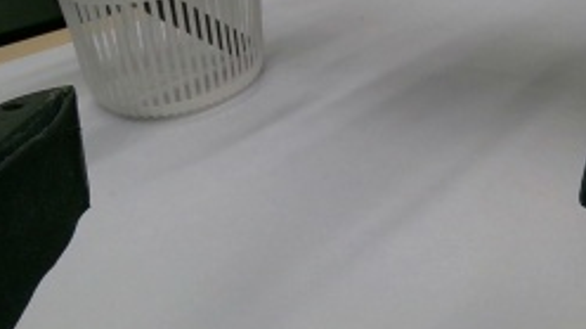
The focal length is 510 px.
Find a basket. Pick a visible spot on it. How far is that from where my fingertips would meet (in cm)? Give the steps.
Where the fingertips would meet: at (343, 113), depth ~ 11.2 cm
Basket: at (164, 24), depth ~ 30.3 cm
Ahead = object depth - fingertip depth = 30.3 - 11.2 = 19.1 cm
Right of the fingertips ~ -8.9 cm
Down from the fingertips ~ -4.9 cm
Straight-line distance = sqrt(ahead**2 + right**2 + down**2) = sqrt(19.1**2 + (-8.9)**2 + (-4.9)**2) = 21.6 cm
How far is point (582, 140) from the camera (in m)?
0.296
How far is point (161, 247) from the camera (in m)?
0.237
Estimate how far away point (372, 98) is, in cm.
34.9
